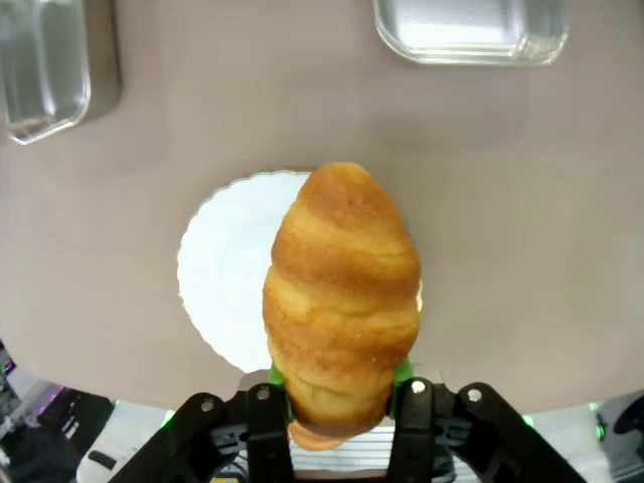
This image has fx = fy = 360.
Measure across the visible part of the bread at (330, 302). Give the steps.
Physical size ≈ 4.5 cm
Opposite edges: (264, 302), (416, 302)
Apparent size = 416 - 264 = 152 px
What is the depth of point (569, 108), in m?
0.227
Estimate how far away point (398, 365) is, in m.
0.109
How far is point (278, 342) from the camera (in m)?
0.105
